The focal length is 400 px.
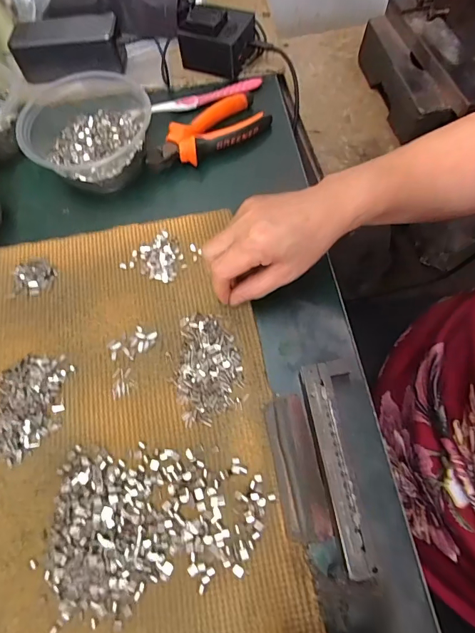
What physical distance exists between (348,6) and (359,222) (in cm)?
54.0

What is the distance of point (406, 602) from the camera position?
278 millimetres

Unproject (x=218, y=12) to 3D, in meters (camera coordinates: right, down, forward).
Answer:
(-0.022, -0.359, 0.468)

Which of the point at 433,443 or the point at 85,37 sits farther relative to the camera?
the point at 85,37

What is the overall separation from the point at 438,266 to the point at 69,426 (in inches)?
45.96

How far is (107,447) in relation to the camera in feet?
1.056

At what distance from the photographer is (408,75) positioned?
448mm

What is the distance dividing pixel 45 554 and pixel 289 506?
0.604 ft

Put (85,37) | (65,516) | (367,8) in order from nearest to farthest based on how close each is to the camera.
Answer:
(65,516), (85,37), (367,8)

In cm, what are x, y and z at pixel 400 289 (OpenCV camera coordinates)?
(49.1, -8.3, 119.4)

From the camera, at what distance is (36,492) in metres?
0.314

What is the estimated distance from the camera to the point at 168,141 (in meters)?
0.446

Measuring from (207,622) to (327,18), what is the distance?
82.7 centimetres

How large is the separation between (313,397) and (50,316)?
252 millimetres

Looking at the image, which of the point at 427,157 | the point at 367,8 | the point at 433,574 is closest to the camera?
the point at 427,157

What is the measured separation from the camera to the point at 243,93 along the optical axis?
47.7cm

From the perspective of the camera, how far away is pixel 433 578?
0.373 metres

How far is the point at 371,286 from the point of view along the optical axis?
3.954ft

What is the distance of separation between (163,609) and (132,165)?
405 mm

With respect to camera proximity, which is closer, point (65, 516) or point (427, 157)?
point (65, 516)

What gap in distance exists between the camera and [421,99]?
0.434 meters

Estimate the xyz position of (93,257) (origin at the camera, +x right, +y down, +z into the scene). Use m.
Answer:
(-0.145, -0.059, 0.400)

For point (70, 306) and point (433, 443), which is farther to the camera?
point (70, 306)
